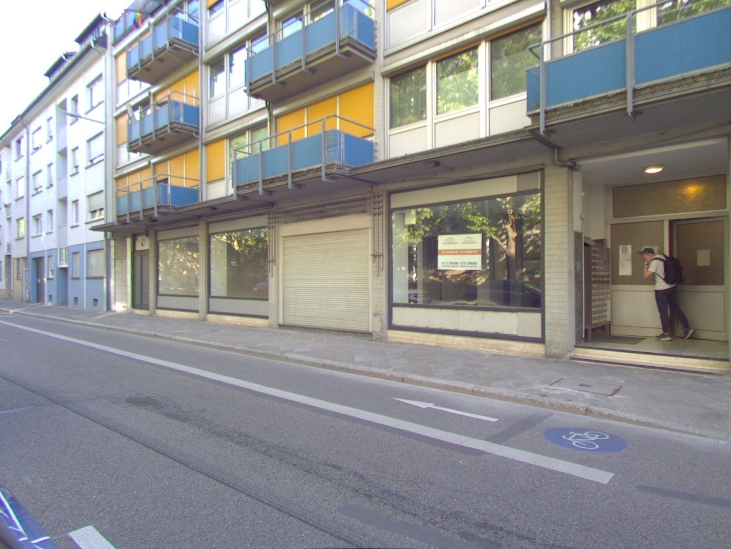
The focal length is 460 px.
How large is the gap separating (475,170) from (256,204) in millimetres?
6950

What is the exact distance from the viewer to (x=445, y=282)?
20.5m

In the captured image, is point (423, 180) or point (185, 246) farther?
point (185, 246)

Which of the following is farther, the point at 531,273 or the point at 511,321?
the point at 531,273

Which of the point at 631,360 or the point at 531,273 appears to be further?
the point at 531,273

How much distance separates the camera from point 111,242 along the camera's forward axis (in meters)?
21.2

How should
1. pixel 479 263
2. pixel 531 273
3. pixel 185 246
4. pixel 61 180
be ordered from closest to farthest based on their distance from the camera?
1. pixel 479 263
2. pixel 531 273
3. pixel 185 246
4. pixel 61 180

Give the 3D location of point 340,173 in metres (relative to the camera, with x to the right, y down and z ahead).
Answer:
(-0.53, -2.08, 9.68)

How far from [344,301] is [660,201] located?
7106 mm

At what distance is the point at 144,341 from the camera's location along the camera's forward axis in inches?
489

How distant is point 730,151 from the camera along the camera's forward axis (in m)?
7.19

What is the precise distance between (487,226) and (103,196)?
1803 centimetres

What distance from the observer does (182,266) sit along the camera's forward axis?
1928 centimetres

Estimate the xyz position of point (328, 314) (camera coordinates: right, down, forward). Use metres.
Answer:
(-0.97, 0.99, 11.77)

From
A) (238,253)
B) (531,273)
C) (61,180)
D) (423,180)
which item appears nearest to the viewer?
(423,180)

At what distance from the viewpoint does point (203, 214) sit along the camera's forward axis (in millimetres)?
15145

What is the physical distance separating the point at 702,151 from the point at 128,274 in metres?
20.3

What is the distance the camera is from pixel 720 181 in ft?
27.5

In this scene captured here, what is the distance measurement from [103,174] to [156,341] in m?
13.5

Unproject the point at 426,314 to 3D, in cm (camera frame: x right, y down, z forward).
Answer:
(132, 82, 978)

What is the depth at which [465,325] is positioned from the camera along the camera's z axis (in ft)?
30.1

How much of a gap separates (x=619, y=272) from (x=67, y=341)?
13851 millimetres

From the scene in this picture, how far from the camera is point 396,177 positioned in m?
9.90
